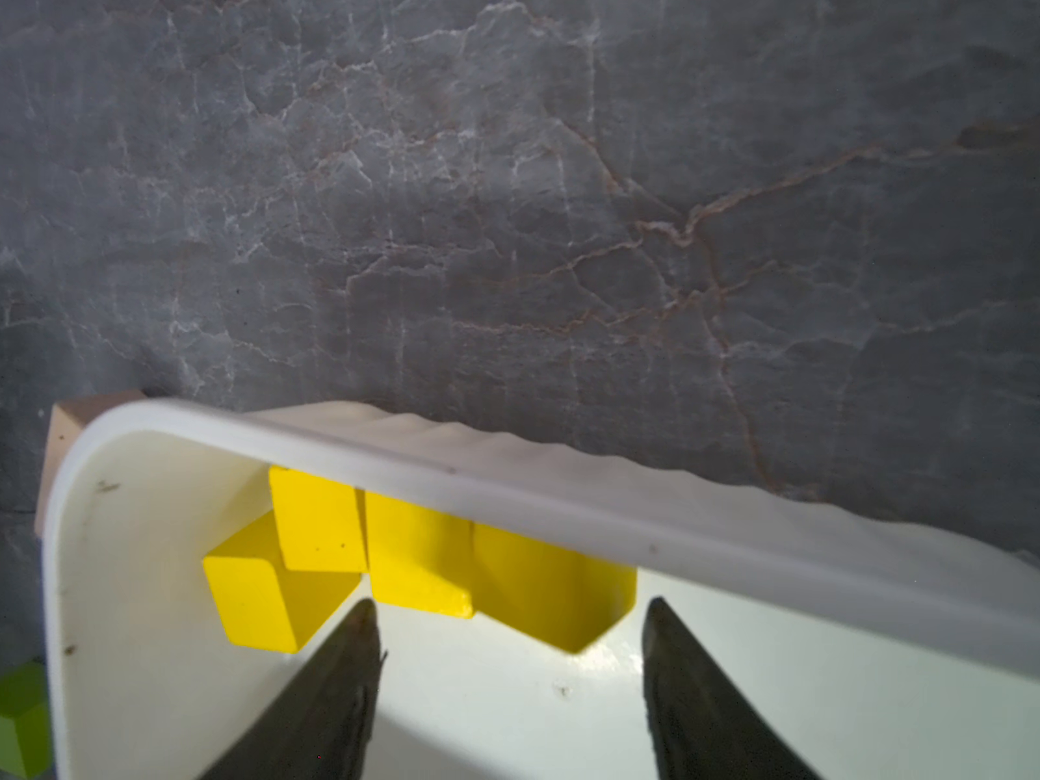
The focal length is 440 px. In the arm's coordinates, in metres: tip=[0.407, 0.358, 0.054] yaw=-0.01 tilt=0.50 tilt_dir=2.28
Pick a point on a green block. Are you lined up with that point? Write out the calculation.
Green block: pixel (2, 710)
Spot straight below the gripper: (515, 615)
Gap right in the image ≈ -0.269 m
Gap up in the image ≈ -0.113 m
Image right, in the arm's axes = (cos(yaw), sin(yaw)) = (cos(-0.01), sin(-0.01)) = (1.000, -0.010)
Image up, in the arm's axes = (-sin(yaw), cos(yaw)) = (0.010, 1.000)
Move = gap right × image right + gap up × image up = -0.269 × (1.000, -0.010) + (-0.113) × (0.010, 1.000) = (-0.270, -0.110) m
Goal = tip + move = (0.407, 0.358) + (-0.270, -0.110) = (0.137, 0.248) m
Distance to move = √((-0.270)² + (-0.110)²) = 0.292 m
Lined up (within 0.02 m)? 0.292 ≥ 0.02, so no
